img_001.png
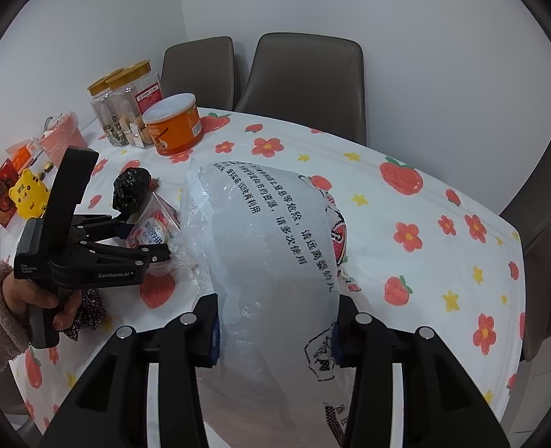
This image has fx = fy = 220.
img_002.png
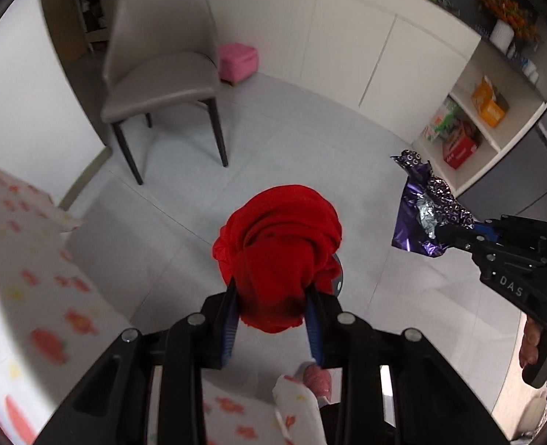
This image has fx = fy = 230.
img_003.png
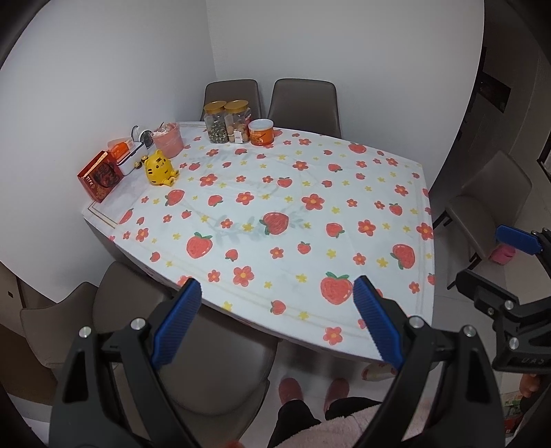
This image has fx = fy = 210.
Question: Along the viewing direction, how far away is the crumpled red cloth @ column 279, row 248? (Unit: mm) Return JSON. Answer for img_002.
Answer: {"answer_mm": 91}

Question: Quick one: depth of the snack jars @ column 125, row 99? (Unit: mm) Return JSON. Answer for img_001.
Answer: {"answer_mm": 283}

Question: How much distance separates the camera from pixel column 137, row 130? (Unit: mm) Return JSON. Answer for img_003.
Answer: {"answer_mm": 841}

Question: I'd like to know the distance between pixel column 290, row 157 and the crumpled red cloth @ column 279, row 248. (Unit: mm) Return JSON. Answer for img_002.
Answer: {"answer_mm": 1034}

